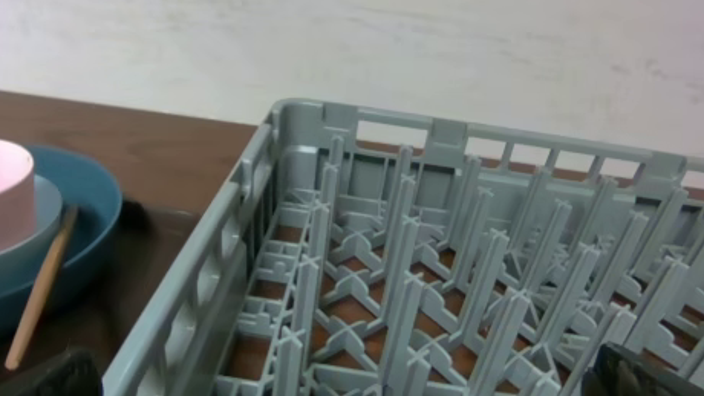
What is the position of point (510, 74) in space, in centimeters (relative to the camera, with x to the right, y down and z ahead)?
(17.9, -14.0, 57.2)

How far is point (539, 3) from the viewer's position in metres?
0.535

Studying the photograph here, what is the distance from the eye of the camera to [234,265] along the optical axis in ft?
0.965

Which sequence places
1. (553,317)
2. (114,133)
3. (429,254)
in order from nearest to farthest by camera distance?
1. (553,317)
2. (429,254)
3. (114,133)

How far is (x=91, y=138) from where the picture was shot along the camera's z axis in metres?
0.531

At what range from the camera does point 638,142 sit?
0.602 meters

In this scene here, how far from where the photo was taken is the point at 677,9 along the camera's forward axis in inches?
20.91

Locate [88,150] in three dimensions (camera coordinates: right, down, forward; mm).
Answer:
(-275, -49, 506)

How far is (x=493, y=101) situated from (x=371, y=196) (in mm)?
225

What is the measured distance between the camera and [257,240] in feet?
1.173

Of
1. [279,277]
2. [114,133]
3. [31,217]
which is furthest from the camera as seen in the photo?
[114,133]

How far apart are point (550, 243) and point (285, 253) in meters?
0.194

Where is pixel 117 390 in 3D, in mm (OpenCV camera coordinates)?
(-78, 64, 160)

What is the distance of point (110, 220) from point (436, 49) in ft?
1.273

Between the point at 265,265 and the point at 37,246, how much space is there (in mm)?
146

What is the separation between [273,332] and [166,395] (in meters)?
0.113

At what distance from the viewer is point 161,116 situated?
1.981 ft

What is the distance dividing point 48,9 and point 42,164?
0.276 metres

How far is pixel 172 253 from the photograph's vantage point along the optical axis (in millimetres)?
376

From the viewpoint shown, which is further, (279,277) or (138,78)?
(138,78)

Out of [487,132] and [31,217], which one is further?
[487,132]

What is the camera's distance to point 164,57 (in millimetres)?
582

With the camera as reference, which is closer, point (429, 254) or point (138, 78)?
point (429, 254)
